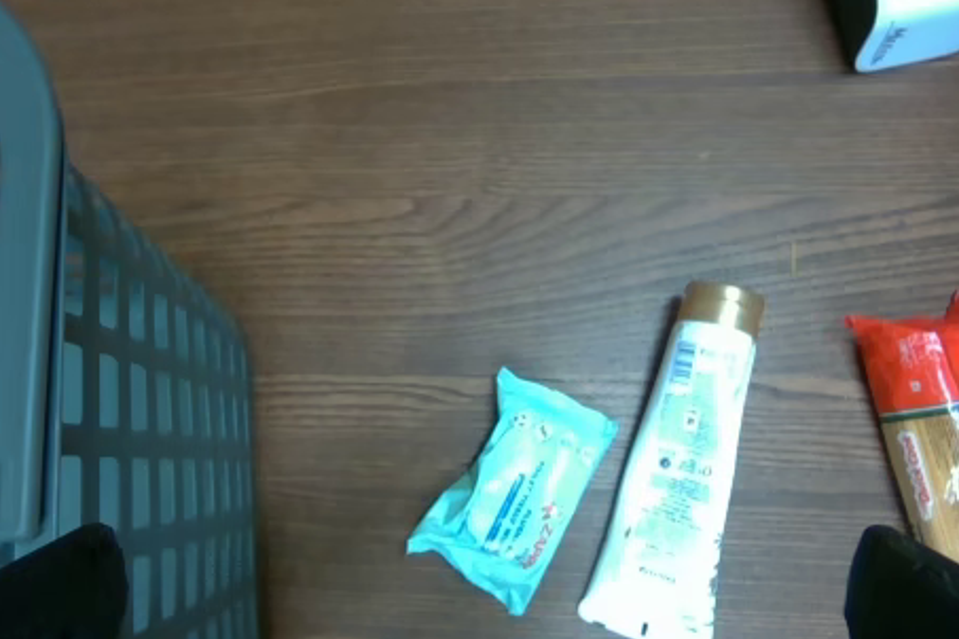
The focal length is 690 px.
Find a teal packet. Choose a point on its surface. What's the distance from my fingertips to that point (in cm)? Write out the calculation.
Where the fingertips would meet: at (468, 564), depth ≈ 9.5 cm
Teal packet: at (494, 523), depth ≈ 39.9 cm
Ahead = object depth − fingertip depth = 39.9 − 9.5 = 30.4 cm
Right of the fingertips ≈ 1.2 cm
Down from the fingertips ≈ 8.4 cm
Straight-line distance = √(ahead² + right² + down²) = √(30.4² + 1.2² + 8.4²) = 31.6 cm
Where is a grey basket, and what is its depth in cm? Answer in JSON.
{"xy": [22, 373], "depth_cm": 17.1}
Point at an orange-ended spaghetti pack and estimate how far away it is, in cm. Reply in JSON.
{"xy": [945, 381], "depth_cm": 38.9}
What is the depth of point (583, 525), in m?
0.42
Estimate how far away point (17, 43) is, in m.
0.20
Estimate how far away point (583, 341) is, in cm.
44.8
